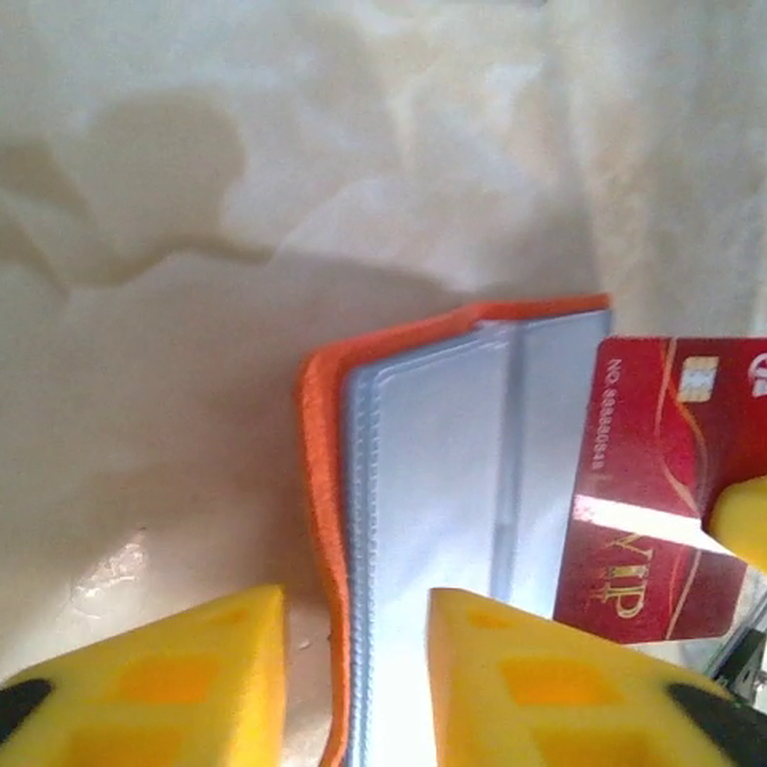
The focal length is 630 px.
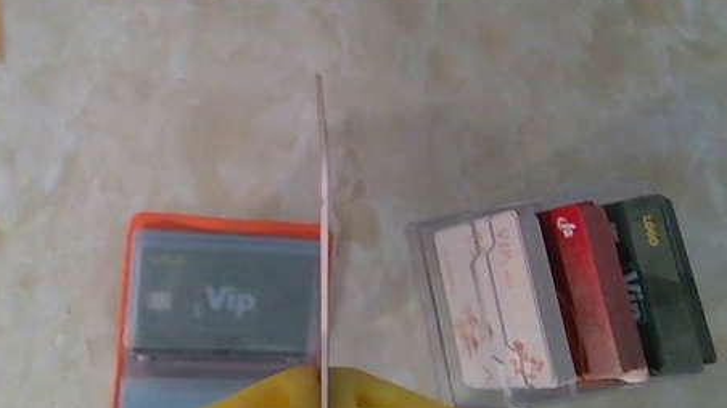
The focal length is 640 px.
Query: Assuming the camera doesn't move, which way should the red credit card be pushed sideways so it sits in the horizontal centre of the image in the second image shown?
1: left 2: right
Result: 1
